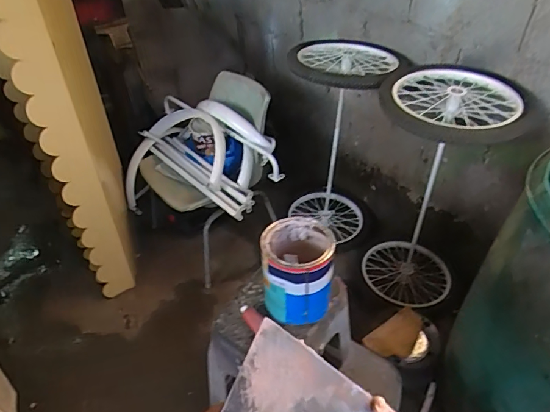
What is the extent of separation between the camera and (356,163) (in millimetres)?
2061

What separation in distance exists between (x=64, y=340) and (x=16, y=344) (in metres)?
0.180

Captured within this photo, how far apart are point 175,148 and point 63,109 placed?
63.1 centimetres

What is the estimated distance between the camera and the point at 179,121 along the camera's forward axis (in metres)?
1.790

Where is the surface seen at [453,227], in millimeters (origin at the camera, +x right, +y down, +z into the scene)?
(740, 89, 1739)

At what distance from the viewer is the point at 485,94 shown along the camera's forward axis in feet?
4.246

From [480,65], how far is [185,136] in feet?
3.869

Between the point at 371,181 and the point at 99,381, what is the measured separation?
57.24 inches

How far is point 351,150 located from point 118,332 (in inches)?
52.09

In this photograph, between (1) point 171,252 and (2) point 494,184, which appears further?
(1) point 171,252

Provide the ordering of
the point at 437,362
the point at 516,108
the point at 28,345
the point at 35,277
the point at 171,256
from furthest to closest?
the point at 171,256 > the point at 35,277 > the point at 28,345 > the point at 437,362 > the point at 516,108

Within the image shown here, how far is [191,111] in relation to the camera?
1746mm

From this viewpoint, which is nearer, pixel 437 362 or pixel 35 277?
pixel 437 362

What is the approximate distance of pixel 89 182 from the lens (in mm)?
1430

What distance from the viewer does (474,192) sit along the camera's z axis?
5.339 feet

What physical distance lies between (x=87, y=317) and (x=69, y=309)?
0.320 ft

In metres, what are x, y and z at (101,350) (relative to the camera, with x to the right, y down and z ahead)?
(-0.685, 0.569, 1.660)

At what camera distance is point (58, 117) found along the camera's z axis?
49.53 inches

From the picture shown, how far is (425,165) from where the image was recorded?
1787 millimetres

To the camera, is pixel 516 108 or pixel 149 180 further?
pixel 149 180

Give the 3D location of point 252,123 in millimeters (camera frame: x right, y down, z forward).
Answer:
(-89, -332, 1692)

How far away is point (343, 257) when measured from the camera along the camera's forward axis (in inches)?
76.61

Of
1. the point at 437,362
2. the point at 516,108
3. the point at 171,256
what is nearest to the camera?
the point at 516,108
